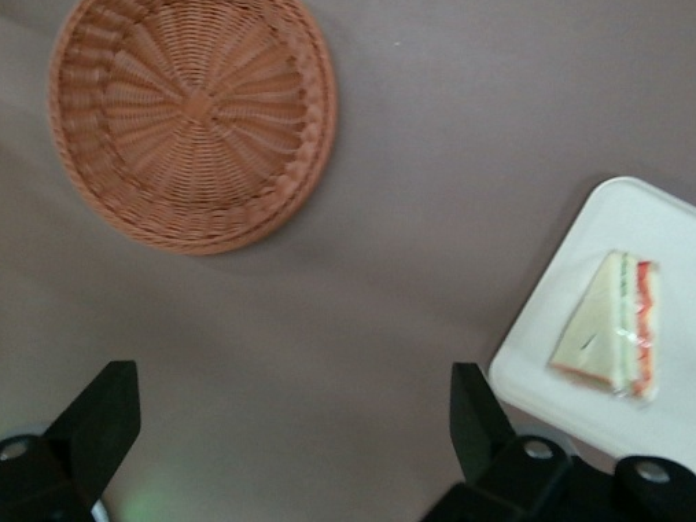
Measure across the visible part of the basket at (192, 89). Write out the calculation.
Physical span ≈ 28.9 cm
Edges: (50, 101), (335, 101)
Apparent span = 335 − 50 = 285 px
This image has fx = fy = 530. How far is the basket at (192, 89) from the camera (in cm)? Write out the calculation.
Depth = focal length × physical span / apparent span = 530 × 28.9 / 285 = 53.7 cm
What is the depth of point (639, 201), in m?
0.530
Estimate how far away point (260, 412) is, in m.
0.609
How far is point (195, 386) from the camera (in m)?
0.614
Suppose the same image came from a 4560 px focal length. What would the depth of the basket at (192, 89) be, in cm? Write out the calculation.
Depth = focal length × physical span / apparent span = 4560 × 28.9 / 285 = 462.4 cm
